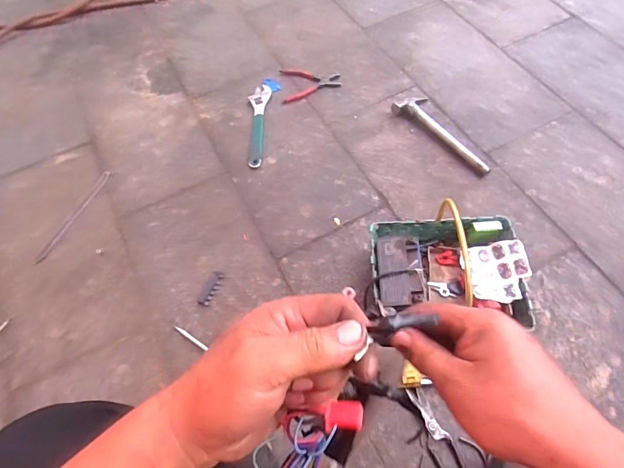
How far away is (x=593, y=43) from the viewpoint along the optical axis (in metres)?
1.19

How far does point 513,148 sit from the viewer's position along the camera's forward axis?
100.5 cm

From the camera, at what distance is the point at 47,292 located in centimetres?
89.4

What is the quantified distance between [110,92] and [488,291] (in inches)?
47.67

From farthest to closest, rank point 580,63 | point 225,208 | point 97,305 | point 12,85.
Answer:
point 12,85
point 580,63
point 225,208
point 97,305

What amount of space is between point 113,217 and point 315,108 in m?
0.62

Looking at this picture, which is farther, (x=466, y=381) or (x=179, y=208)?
(x=179, y=208)

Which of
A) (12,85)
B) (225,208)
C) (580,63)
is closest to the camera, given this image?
(225,208)

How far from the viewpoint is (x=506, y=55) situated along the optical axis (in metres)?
1.19

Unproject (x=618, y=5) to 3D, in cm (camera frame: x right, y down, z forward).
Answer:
(101.2, -75.5, 127.4)

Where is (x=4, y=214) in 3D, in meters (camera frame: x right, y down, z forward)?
(-0.806, -0.052, 1.010)

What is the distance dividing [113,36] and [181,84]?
398 mm

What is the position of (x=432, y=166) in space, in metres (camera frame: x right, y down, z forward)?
(0.312, -0.175, 0.999)

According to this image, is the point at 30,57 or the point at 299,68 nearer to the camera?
the point at 299,68

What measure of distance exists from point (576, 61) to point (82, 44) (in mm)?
1612

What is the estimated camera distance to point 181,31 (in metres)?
1.36

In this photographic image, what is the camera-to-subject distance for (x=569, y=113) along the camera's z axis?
3.512ft

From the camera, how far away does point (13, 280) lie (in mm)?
914

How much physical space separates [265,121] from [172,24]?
63.0cm

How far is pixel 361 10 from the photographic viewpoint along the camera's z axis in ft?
4.36

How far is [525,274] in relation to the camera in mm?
716

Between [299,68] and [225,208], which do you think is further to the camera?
[299,68]

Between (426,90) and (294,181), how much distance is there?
49.1cm
